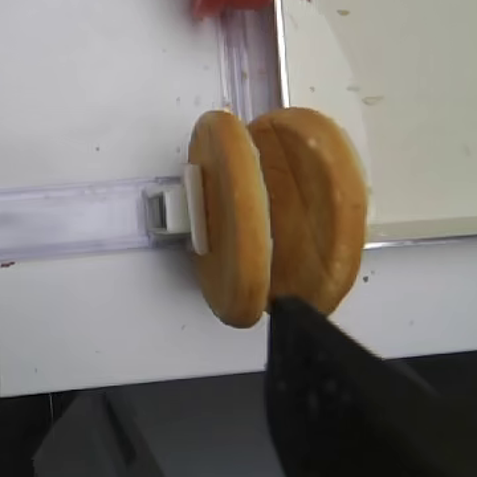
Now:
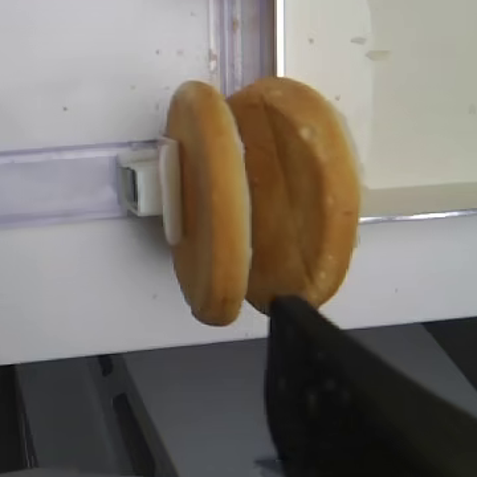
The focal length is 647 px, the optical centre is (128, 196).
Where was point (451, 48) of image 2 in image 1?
[437, 94]
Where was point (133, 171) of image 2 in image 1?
[160, 196]
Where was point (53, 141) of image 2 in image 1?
[86, 178]
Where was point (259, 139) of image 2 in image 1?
[272, 158]
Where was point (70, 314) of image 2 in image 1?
[103, 341]
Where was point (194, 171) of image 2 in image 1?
[216, 182]
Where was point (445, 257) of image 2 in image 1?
[454, 286]
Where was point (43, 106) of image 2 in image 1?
[77, 147]
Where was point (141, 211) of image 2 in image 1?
[169, 229]
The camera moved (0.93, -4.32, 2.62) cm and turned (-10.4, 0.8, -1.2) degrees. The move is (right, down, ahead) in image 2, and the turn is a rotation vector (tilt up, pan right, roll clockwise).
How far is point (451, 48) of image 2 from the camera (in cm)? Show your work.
Match in image 1: (437, 94)
Lens distortion: small
Without the rotation = (437, 94) rotated by (10.4, -0.8, 1.2) degrees = (443, -23)
Disparity in y = -23 − 48 = -71 px
Pixels from centre = -23 − 196 = -219 px
Depth = (focal length × move down − pixels from centre × move ahead) / disparity = (647 × (-4.32) − (-219) × 2.62) / (-71) = (-2795.04 − (-573.78)) / (-71) = -2221.26 / (-71) = 31.3 cm
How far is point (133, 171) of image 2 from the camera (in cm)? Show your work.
Match in image 1: (160, 196)
Lens distortion: small
Without the rotation = (160, 196) rotated by (10.4, -0.8, 1.2) degrees = (153, 78)
Disparity in y = 78 − 171 = -93 px
Pixels from centre = 78 − 196 = -118 px
Depth = (focal length × move down − pixels from centre × move ahead) / disparity = (647 × (-4.32) − (-118) × 2.62) / (-93) = (-2795.04 − (-309.16)) / (-93) = -2485.88 / (-93) = 26.7 cm
